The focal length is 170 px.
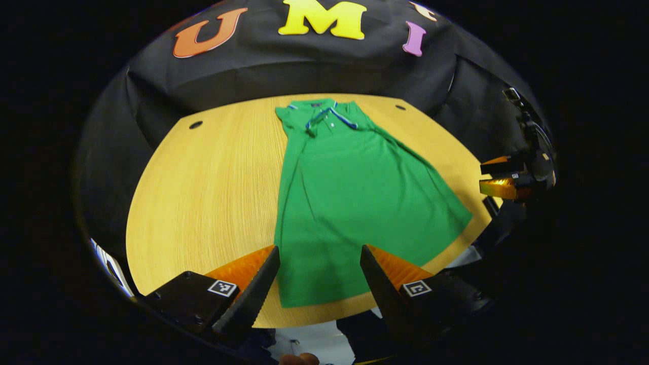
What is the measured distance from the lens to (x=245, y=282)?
77 millimetres

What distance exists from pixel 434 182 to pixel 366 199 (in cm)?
17.8

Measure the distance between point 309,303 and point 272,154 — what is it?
29.8 centimetres

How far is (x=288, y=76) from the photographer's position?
1.563 feet

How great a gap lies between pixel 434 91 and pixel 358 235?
1.05 meters

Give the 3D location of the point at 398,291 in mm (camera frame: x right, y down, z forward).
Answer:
(44, 70, 67)

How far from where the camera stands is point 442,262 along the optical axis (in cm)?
18.2

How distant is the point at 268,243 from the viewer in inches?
7.70

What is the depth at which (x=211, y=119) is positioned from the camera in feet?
1.37

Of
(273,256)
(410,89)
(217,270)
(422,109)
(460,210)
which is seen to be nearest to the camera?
(217,270)

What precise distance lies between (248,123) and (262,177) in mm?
244

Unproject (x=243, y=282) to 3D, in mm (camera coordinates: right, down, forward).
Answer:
(-51, 70, 76)

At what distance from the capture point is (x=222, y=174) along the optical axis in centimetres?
26.5

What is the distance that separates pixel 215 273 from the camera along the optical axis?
0.08m

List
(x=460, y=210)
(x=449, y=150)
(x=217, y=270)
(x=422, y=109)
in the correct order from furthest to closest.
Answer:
1. (x=422, y=109)
2. (x=449, y=150)
3. (x=460, y=210)
4. (x=217, y=270)

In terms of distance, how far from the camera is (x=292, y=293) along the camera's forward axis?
0.15 meters

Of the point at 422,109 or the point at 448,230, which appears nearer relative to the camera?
the point at 448,230

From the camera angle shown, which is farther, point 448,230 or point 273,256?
point 448,230

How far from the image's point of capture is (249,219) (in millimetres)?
215

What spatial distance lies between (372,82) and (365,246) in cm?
75.6

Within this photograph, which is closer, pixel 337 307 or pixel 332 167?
pixel 337 307

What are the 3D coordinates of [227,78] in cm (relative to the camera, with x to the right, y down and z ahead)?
(-35.3, -44.9, 39.0)

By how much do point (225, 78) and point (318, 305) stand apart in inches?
29.52
